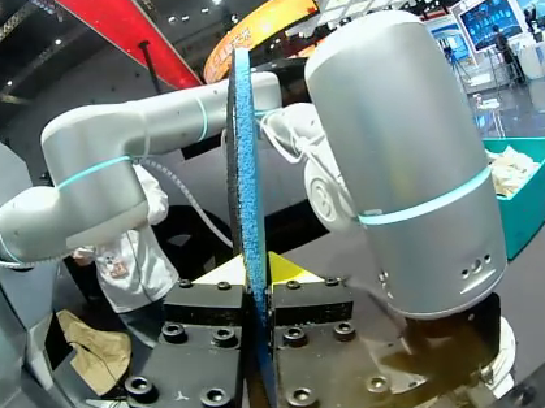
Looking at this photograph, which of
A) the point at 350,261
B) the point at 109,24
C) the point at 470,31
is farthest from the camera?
the point at 470,31

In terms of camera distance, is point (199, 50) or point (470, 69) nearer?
point (470, 69)

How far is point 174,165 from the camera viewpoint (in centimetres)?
252.0

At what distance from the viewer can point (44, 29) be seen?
3485mm

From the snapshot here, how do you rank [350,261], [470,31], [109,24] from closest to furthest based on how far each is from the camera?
1. [350,261]
2. [109,24]
3. [470,31]

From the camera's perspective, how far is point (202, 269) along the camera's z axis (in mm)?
2765

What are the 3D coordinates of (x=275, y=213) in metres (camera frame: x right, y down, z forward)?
(0.025, 0.095, 2.712)

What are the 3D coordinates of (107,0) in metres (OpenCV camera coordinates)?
(-3.217, -3.781, 3.515)

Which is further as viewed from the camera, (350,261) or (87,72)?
(87,72)

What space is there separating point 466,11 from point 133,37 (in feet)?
26.897

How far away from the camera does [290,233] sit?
2743 millimetres

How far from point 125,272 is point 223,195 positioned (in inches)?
62.16

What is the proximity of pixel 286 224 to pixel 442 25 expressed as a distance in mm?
6617

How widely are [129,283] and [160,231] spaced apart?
65.07 inches

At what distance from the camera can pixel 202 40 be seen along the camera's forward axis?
5827 millimetres

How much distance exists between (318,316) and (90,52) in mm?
7355

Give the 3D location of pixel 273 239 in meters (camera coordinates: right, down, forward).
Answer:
(0.014, 0.353, 2.712)

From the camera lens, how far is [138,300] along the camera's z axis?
1.099 metres

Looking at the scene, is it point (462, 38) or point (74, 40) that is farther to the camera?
point (462, 38)

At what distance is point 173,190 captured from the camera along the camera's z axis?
2531 mm

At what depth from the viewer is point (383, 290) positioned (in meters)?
0.573

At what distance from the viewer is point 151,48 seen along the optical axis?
5109mm

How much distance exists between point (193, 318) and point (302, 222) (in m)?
2.704
